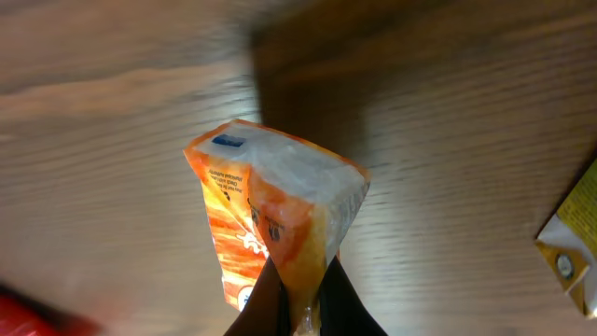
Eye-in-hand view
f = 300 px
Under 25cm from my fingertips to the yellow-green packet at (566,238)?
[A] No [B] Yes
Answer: [B] Yes
